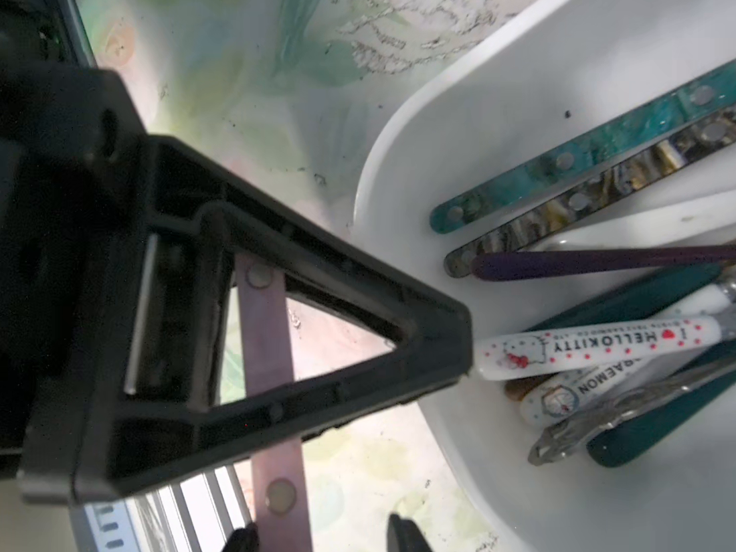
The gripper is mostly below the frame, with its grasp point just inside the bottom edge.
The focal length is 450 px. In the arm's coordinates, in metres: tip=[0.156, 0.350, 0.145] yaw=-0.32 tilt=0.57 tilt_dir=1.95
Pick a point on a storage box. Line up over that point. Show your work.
Storage box: at (709, 512)
Going straight down, the gripper lands at: (314, 536)
Gap right in the image ≈ 0.103 m
Gap up in the image ≈ -0.025 m, after correcting for the viewing angle (in raw pixels, the point is above the landing spot)
Image right, in the arm's axes = (cos(yaw), sin(yaw)) = (cos(-0.32), sin(-0.32)) = (0.949, -0.315)
Image up, in the arm's axes = (-sin(yaw), cos(yaw)) = (0.315, 0.949)
Move = gap right * image right + gap up * image up = 0.103 * (0.949, -0.315) + (-0.025) * (0.315, 0.949) = (0.090, -0.056) m
Target = tip + move = (0.156, 0.350) + (0.090, -0.056) = (0.246, 0.294) m
Length of the move = sqrt(0.090^2 + (-0.056)^2) = 0.106 m
Lined up already (within 0.02 m)? 0.106 >= 0.02, so no
